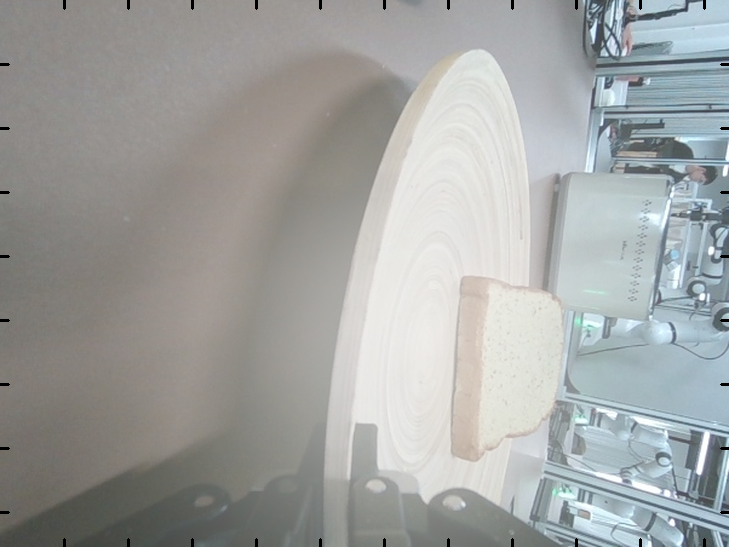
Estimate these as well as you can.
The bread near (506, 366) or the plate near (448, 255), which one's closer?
plate
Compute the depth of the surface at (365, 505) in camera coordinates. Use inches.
4.3
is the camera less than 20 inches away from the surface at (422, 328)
yes
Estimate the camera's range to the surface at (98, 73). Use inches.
4.1
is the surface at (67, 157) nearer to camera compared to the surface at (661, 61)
yes
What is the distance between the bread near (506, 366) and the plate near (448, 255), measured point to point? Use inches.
4.0
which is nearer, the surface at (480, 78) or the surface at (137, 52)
surface at (137, 52)
